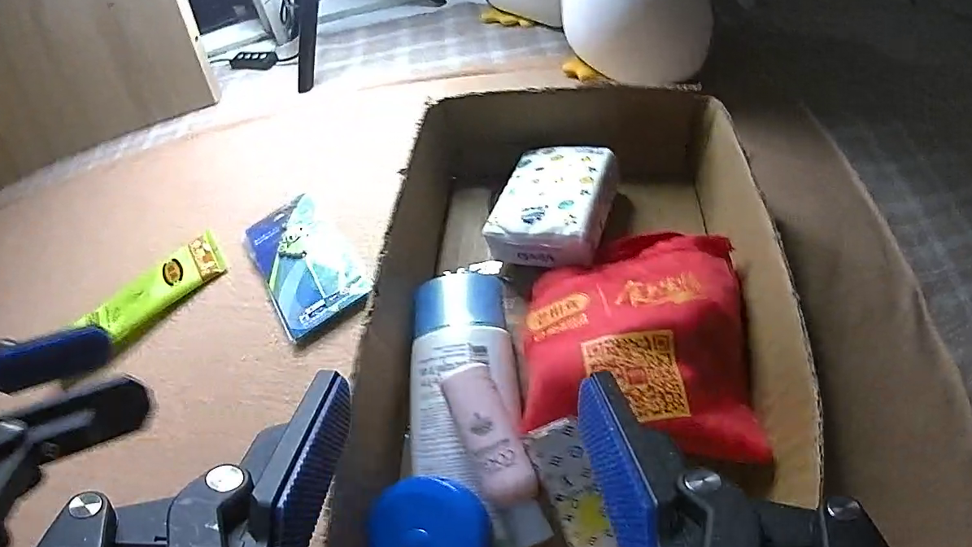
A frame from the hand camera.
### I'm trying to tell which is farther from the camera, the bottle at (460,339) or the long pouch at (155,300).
The long pouch.

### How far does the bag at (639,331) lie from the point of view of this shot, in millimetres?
~182 millimetres.

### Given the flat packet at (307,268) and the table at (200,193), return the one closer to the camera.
The flat packet.

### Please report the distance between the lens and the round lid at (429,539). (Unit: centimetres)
~15.4 centimetres.

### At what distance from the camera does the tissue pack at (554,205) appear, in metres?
~0.243 metres.

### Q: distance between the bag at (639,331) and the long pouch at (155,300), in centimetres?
~30.0 centimetres.

